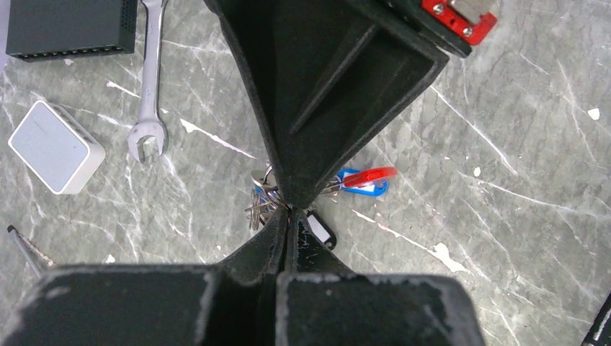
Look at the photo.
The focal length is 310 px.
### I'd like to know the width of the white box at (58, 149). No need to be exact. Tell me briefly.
Width-wise, the white box at (58, 149) comes in at 7 cm.

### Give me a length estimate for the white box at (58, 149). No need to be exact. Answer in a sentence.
Measured along its longest side, the white box at (58, 149) is about 11 cm.

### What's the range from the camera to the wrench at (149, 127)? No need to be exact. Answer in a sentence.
By my estimate, the wrench at (149, 127) is 35 cm from the camera.

